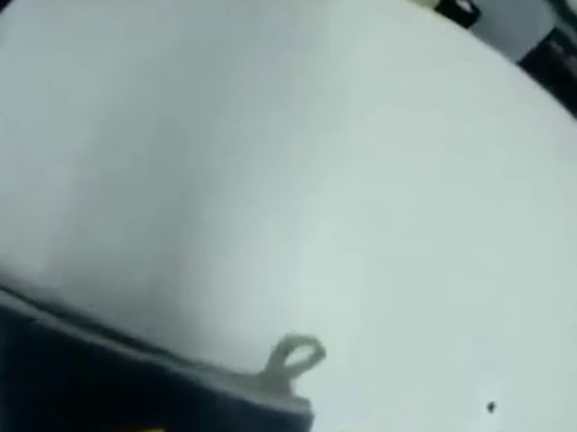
Along the viewing direction, how far away is point (433, 33) (centimeters)? Reply in plain English.
=> Point (433, 33) appears at a camera distance of 35.7 cm.
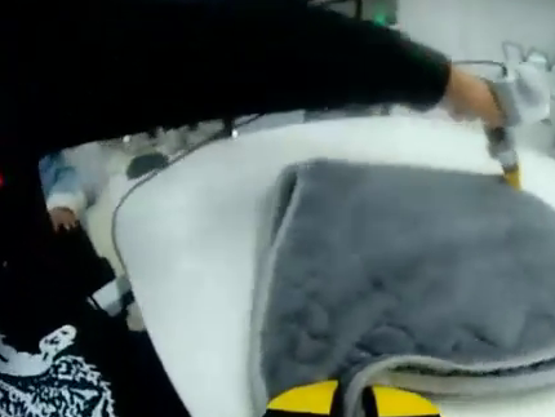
Along the viewing direction, how far away is point (449, 134) (centimeters)? Reply in plain English.
=> Point (449, 134) appears at a camera distance of 73.0 cm.
